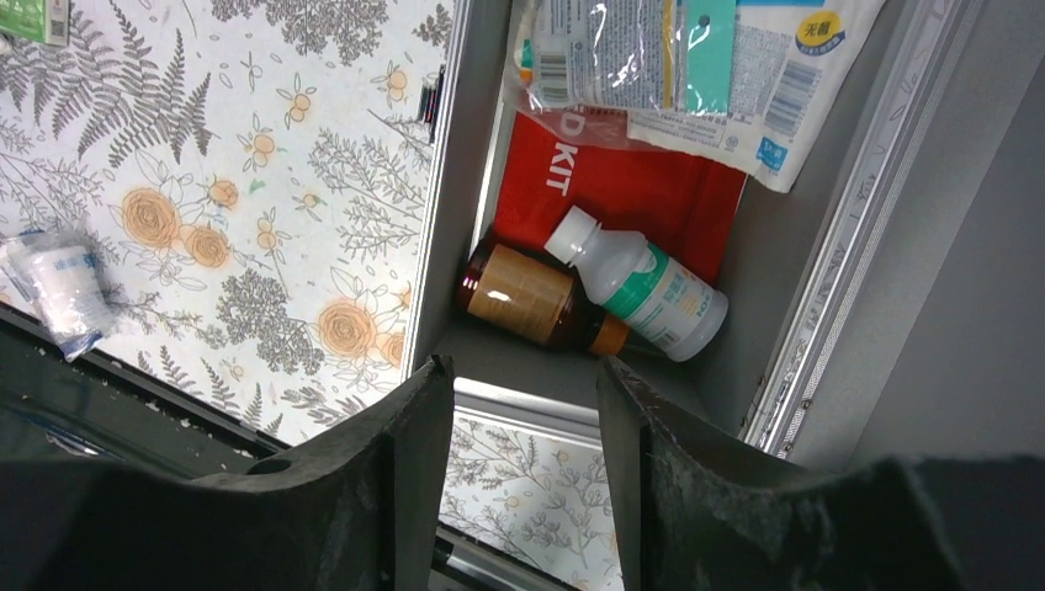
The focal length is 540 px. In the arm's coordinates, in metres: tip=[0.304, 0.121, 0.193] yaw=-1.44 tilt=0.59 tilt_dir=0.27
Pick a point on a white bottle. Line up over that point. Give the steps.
White bottle: pixel (636, 282)
Going straight down, the gripper lands at: (551, 256)
Offset right in the image ~ 0.045 m
Offset up in the image ~ -0.010 m
Image right, in the arm's axes = (cos(yaw), sin(yaw)) = (cos(-1.44), sin(-1.44)) = (0.130, -0.991)
Image up, in the arm's axes = (-sin(yaw), cos(yaw)) = (0.991, 0.130)
Move = offset right * image right + offset up * image up = 0.045 * (0.130, -0.991) + (-0.010) * (0.991, 0.130) = (-0.004, -0.046) m
Target = tip + move = (0.304, 0.121) + (-0.004, -0.046) = (0.300, 0.075) m
Distance to move = sqrt((-0.004)**2 + (-0.046)**2) = 0.046 m
Lined up before the move (within 0.02 m)? 0.046 >= 0.02, so no
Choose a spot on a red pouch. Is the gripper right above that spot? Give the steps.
Red pouch: pixel (662, 193)
Going straight down, the gripper lands at: (551, 256)
Offset right in the image ~ 0.061 m
Offset up in the image ~ 0.031 m
Image right, in the arm's axes = (cos(yaw), sin(yaw)) = (cos(-1.44), sin(-1.44)) = (0.130, -0.991)
Image up, in the arm's axes = (-sin(yaw), cos(yaw)) = (0.991, 0.130)
Move = offset right * image right + offset up * image up = 0.061 * (0.130, -0.991) + 0.031 * (0.991, 0.130) = (0.039, -0.056) m
Target = tip + move = (0.304, 0.121) + (0.039, -0.056) = (0.343, 0.065) m
Distance to move = sqrt(0.039**2 + (-0.056)**2) = 0.068 m
Lined up (within 0.02 m)? 0.068 >= 0.02, so no
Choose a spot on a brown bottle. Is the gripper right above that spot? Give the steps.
Brown bottle: pixel (524, 296)
Going straight down, the gripper lands at: (551, 256)
Offset right in the image ~ -0.015 m
Offset up in the image ~ -0.022 m
Image right, in the arm's axes = (cos(yaw), sin(yaw)) = (cos(-1.44), sin(-1.44)) = (0.130, -0.991)
Image up, in the arm's axes = (-sin(yaw), cos(yaw)) = (0.991, 0.130)
Move = offset right * image right + offset up * image up = -0.015 * (0.130, -0.991) + (-0.022) * (0.991, 0.130) = (-0.024, 0.012) m
Target = tip + move = (0.304, 0.121) + (-0.024, 0.012) = (0.280, 0.133) m
Distance to move = sqrt((-0.024)**2 + 0.012**2) = 0.027 m
Lined up (within 0.02 m)? 0.027 >= 0.02, so no
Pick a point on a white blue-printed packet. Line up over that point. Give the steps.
White blue-printed packet: pixel (48, 264)
Going straight down, the gripper lands at: (551, 256)
Offset right in the image ~ -0.318 m
Offset up in the image ~ -0.013 m
Image right, in the arm's axes = (cos(yaw), sin(yaw)) = (cos(-1.44), sin(-1.44)) = (0.130, -0.991)
Image up, in the arm's axes = (-sin(yaw), cos(yaw)) = (0.991, 0.130)
Move = offset right * image right + offset up * image up = -0.318 * (0.130, -0.991) + (-0.013) * (0.991, 0.130) = (-0.054, 0.313) m
Target = tip + move = (0.304, 0.121) + (-0.054, 0.313) = (0.250, 0.434) m
Distance to move = sqrt((-0.054)**2 + 0.313**2) = 0.318 m
Lined up before the move (within 0.02 m)? 0.318 >= 0.02, so no
